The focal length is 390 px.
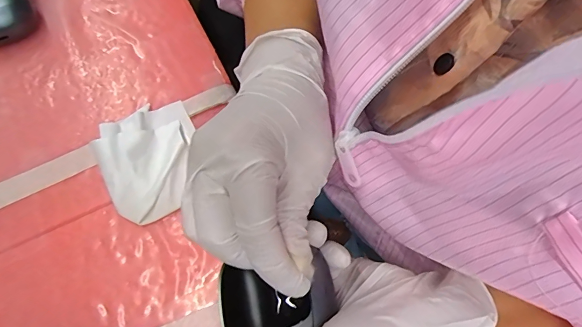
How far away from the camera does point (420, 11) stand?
17.9cm

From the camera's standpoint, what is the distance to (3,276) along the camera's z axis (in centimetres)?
25.5

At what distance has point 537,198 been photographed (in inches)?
5.89

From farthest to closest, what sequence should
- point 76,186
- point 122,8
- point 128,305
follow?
point 122,8
point 76,186
point 128,305

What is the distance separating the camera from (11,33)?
312mm

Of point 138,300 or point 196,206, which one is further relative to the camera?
point 138,300

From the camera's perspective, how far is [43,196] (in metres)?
0.277

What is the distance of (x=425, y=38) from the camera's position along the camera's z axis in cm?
17.7

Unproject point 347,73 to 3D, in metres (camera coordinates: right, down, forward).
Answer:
(0.027, -0.043, 0.184)

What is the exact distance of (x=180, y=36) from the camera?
0.336m

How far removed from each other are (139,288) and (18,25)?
9.30 inches

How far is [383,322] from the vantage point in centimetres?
18.4

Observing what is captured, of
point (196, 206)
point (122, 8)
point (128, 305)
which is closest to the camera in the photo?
point (196, 206)

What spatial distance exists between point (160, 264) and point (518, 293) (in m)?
0.210

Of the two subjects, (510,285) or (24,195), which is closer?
(510,285)

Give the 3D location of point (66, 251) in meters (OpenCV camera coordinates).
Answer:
(-0.153, 0.060, 0.262)

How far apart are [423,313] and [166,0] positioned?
32.7 cm

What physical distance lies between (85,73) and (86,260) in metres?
0.151

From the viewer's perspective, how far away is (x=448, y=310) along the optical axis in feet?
0.617

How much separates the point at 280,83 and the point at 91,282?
0.601 ft

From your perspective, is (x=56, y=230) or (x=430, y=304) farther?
(x=56, y=230)

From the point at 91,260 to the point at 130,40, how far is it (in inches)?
7.25

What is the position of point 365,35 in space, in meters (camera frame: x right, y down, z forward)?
(0.035, -0.059, 0.179)
